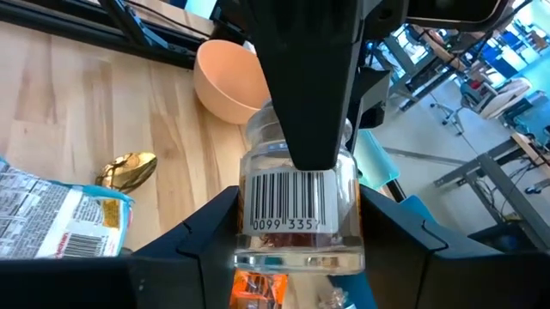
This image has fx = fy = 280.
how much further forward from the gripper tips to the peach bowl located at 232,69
0.410 m.
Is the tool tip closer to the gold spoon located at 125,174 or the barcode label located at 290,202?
The barcode label.
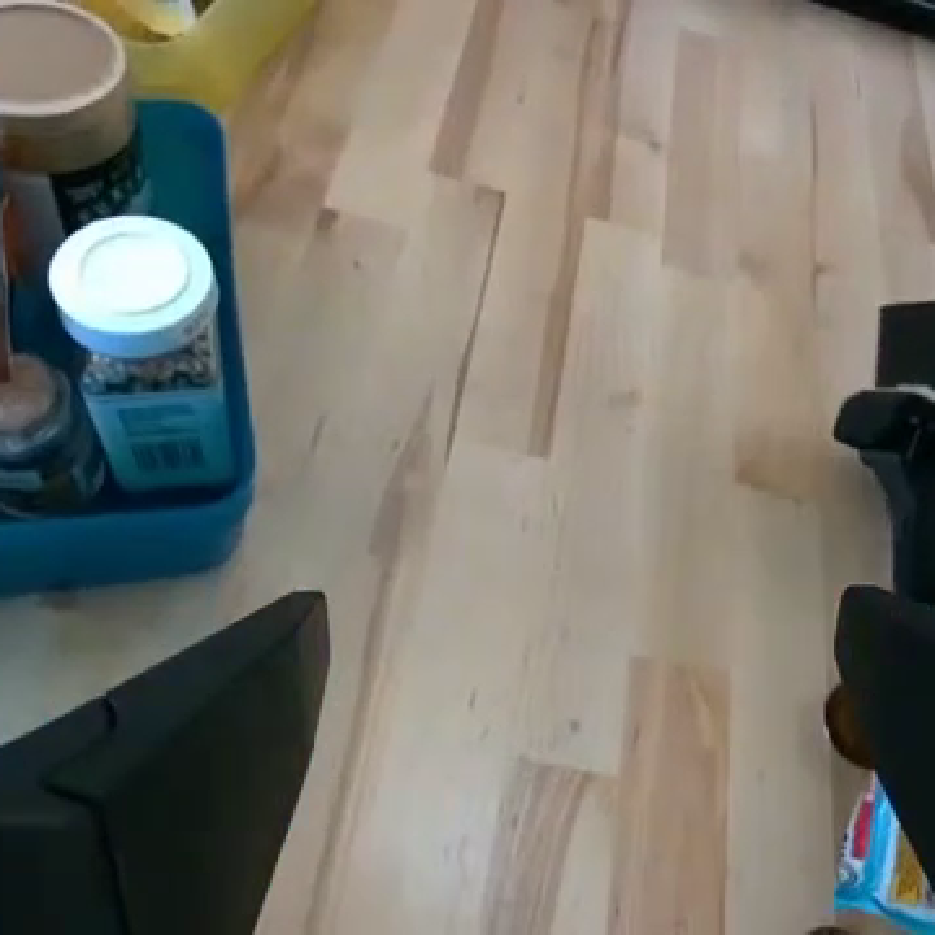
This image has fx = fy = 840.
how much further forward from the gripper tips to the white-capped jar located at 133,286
0.148 m.
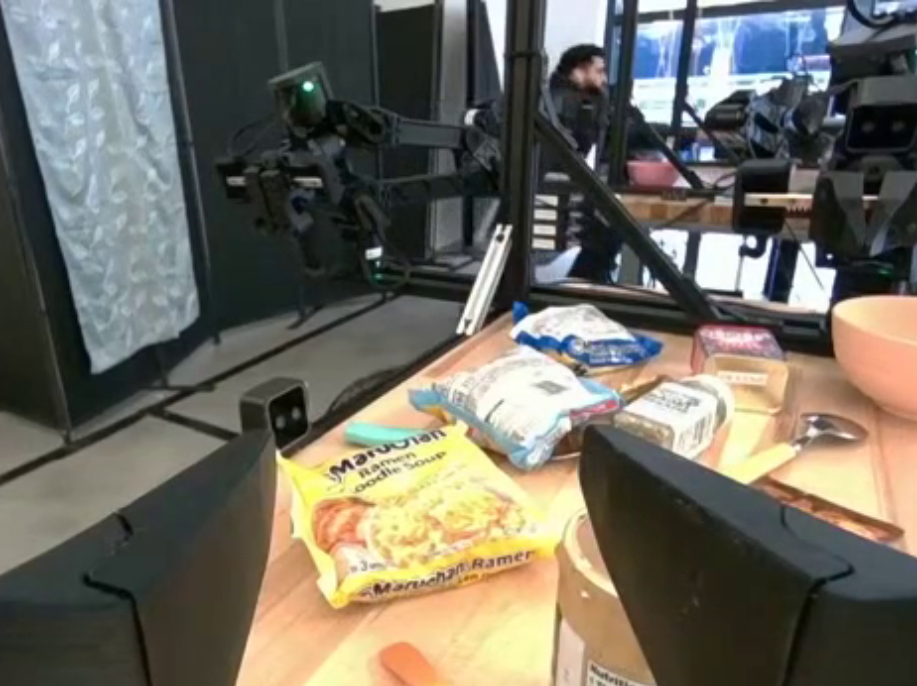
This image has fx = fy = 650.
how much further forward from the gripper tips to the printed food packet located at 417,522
0.193 m.
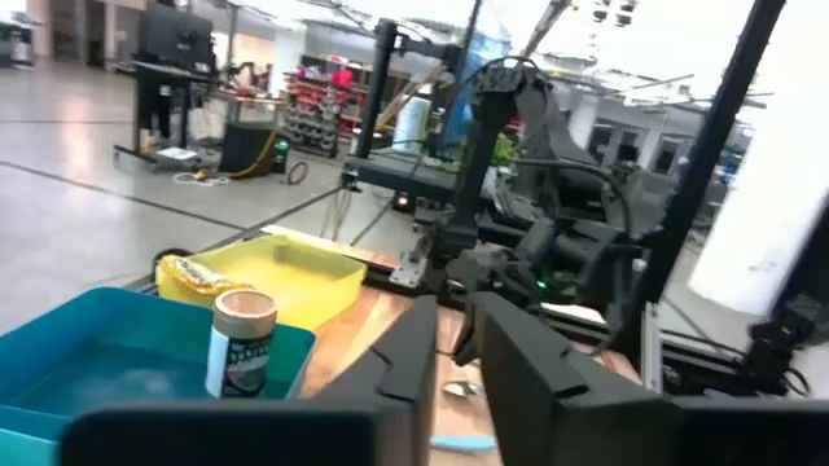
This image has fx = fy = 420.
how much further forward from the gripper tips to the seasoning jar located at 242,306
0.265 m.
